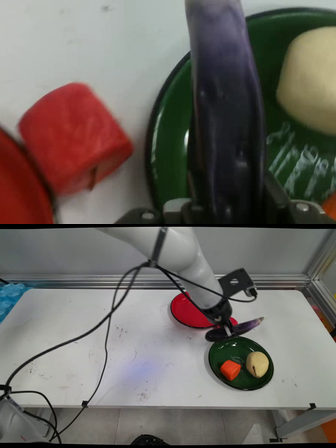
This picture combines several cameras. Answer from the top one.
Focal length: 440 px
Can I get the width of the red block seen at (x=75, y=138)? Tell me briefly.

Somewhere near 6 cm.

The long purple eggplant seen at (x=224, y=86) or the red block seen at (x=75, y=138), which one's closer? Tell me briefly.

Closer: the long purple eggplant

